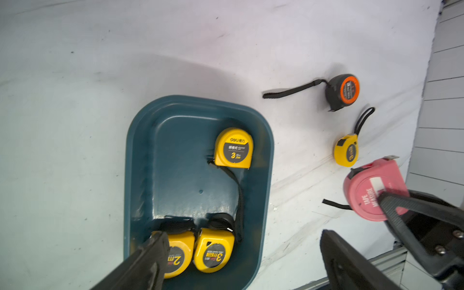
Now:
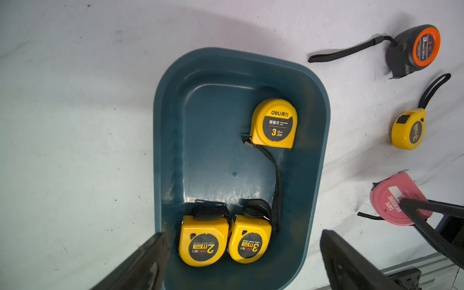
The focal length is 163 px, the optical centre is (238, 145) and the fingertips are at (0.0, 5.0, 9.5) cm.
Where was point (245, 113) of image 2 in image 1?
[209, 139]
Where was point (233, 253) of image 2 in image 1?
[198, 264]
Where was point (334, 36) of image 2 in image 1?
[283, 78]
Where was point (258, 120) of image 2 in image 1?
[219, 146]
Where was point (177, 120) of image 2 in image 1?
[148, 146]
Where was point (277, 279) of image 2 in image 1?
[237, 286]
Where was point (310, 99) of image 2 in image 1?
[260, 130]
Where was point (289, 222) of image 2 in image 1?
[249, 233]
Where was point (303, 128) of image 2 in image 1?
[258, 152]
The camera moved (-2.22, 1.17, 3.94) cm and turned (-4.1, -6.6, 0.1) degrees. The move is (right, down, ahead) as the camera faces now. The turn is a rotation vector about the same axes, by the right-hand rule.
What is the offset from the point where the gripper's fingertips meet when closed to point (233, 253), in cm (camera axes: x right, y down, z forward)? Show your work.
Match in image 1: (198, 264)
Lens distortion: small
Without the rotation = (198, 264) rotated by (4.1, 6.6, -0.1) degrees = (219, 245)
Disparity in x = 219 - 233 = -14 px
Pixels from centre = 219 - 238 = -19 px
Depth = (focal length * move right - pixels from centre * move ahead) / disparity = (163 * (-2.22) - (-19) * 3.94) / (-14) = (-361.86 - (-74.86)) / (-14) = -287 / (-14) = 20.5 cm
Right of the camera: about -0.7 cm
Down from the camera: about 12.8 cm
From the fingertips = (right, down, depth) - fingertips = (-0.7, 12.8, 20.5) - (0.0, 5.0, 9.5) = (-0.7, 7.8, 11.0) cm
Between the fingers? no
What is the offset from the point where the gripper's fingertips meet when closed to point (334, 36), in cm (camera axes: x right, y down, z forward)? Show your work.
Match in image 1: (283, 78)
Lens distortion: small
Without the rotation = (283, 78) rotated by (4.1, 6.6, -0.1) degrees = (306, 61)
Disparity in x = 306 - 334 = -28 px
Pixels from centre = 306 - 238 = 68 px
Depth = (focal length * move right - pixels from centre * move ahead) / disparity = (163 * (-2.22) - 68 * 3.94) / (-28) = (-361.86 - 267.92) / (-28) = -629.78 / (-28) = 22.5 cm
Right of the camera: about 13.3 cm
Down from the camera: about -14.2 cm
From the fingertips = (right, down, depth) - fingertips = (13.3, -14.2, 22.5) - (0.0, 5.0, 9.5) = (13.3, -19.2, 13.0) cm
Between the fingers? no
